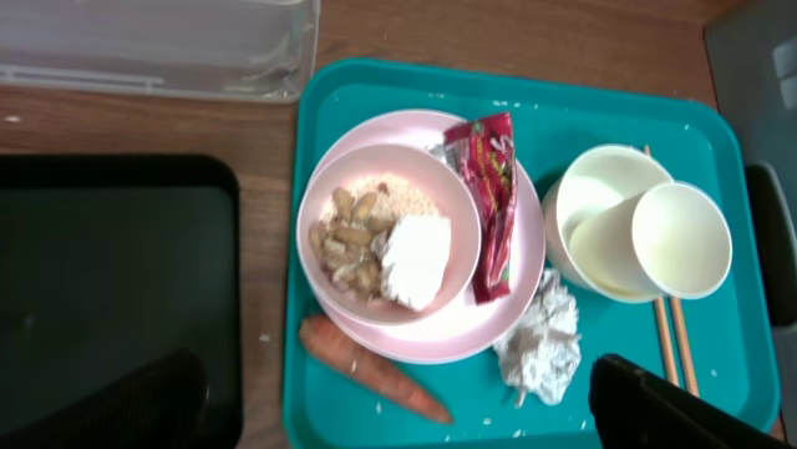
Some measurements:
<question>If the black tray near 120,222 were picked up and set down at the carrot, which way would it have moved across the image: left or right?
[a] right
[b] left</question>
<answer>a</answer>
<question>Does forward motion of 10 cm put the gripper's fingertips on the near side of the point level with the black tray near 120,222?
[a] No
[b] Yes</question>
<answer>b</answer>
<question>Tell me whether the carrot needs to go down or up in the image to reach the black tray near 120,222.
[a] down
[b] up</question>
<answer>b</answer>
